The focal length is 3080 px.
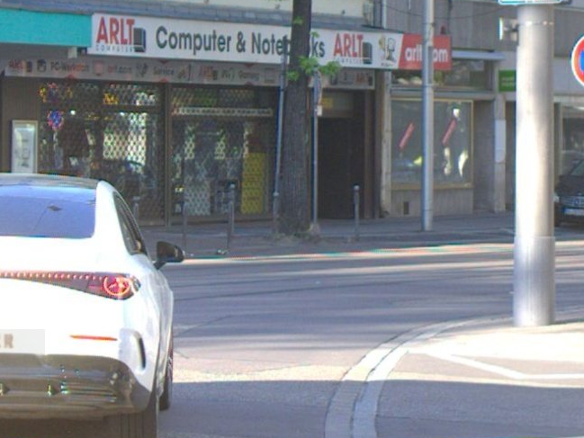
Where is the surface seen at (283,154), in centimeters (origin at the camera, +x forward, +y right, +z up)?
(6397, -18, 133)

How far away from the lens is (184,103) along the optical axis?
59.8 m

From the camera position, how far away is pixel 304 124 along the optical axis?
64.1 metres

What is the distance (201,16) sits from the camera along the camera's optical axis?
57955mm

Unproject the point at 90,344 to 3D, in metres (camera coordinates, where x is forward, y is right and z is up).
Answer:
(15.23, -1.00, -0.62)

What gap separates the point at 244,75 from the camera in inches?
2423

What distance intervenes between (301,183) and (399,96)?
163 inches

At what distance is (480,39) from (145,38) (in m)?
17.2

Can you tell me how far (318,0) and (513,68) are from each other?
9.85 m

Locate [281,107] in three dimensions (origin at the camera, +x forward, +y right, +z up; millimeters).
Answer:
(63581, -228, 2278)

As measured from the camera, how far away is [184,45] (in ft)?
184

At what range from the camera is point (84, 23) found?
5268 cm

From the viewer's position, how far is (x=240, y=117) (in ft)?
204

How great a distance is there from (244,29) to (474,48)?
9.65 m

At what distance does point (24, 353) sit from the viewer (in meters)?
15.1

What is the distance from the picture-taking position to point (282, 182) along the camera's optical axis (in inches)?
2519

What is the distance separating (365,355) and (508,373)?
1.93 meters
